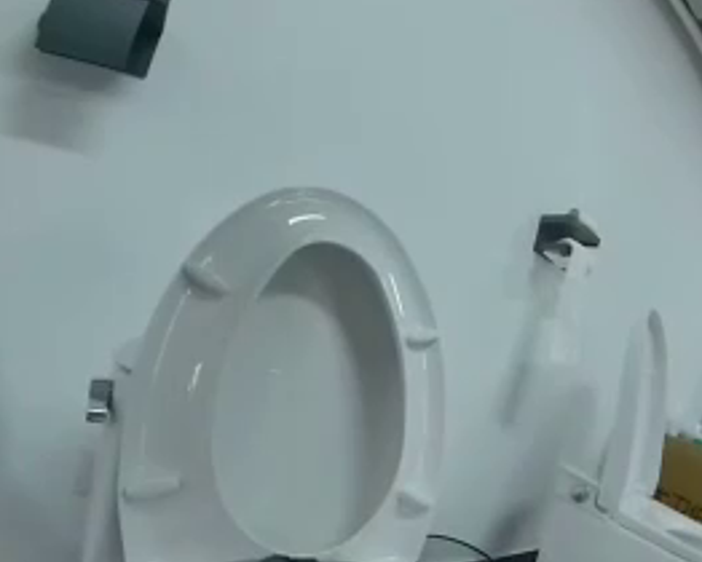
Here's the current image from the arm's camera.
1. I need to know: is the point at (263, 250) nearer the camera than the point at (475, 140) is?
Yes
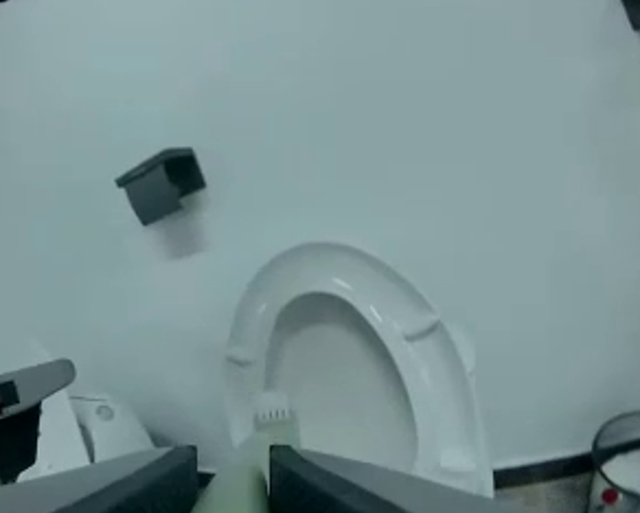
2. I need to know: is the point at (80, 505) nearer the camera than the point at (294, 213) is?
Yes
